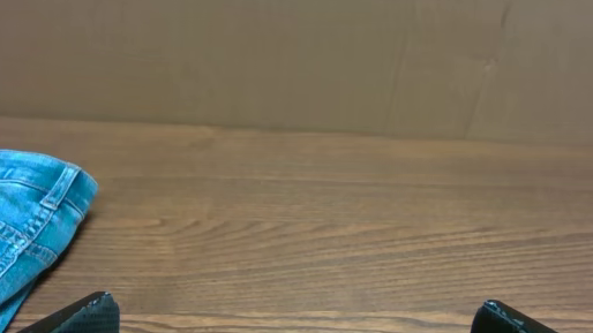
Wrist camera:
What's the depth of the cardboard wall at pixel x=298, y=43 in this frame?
about 559 millimetres
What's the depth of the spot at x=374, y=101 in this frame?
about 611 millimetres
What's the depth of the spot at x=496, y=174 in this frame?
about 545 millimetres
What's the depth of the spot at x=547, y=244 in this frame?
about 404 millimetres
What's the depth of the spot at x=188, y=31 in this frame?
about 541 millimetres
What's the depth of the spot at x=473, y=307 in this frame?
about 316 millimetres
